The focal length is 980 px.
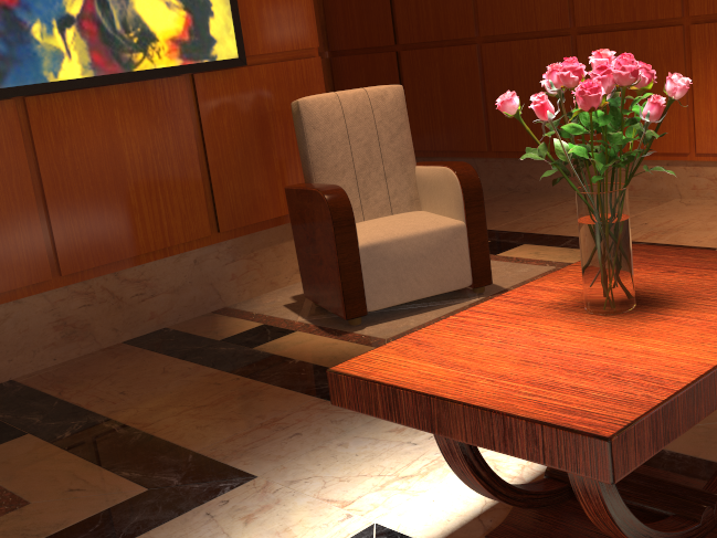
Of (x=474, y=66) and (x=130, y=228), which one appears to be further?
(x=474, y=66)

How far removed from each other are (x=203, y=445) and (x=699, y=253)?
5.42 ft

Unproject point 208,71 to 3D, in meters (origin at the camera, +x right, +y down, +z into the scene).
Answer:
(-0.70, -0.92, 4.63)

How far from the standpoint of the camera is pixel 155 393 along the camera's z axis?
3.74 meters

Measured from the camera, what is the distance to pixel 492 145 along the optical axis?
687cm

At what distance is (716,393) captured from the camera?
5.99ft

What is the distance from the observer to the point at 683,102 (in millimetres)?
5682

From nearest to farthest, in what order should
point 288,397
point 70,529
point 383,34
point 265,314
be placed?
1. point 70,529
2. point 288,397
3. point 265,314
4. point 383,34

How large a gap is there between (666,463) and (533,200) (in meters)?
3.99

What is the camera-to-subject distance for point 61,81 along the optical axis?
4.07 metres

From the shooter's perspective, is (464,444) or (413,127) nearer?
(464,444)

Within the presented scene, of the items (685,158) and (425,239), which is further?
(685,158)

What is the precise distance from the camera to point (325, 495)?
107 inches

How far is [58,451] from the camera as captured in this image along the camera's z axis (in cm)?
332

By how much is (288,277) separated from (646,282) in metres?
2.87

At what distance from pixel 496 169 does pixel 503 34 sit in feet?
3.15

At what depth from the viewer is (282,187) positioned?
495 centimetres

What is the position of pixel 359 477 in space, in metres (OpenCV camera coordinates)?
(0.00, 0.59, 2.80)

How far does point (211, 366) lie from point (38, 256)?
872mm

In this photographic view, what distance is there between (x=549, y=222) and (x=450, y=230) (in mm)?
1603

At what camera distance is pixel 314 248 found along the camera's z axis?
4350 millimetres

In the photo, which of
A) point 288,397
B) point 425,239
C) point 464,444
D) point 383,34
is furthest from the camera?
point 383,34

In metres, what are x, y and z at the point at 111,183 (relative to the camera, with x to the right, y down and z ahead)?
(-1.07, -0.37, 4.33)
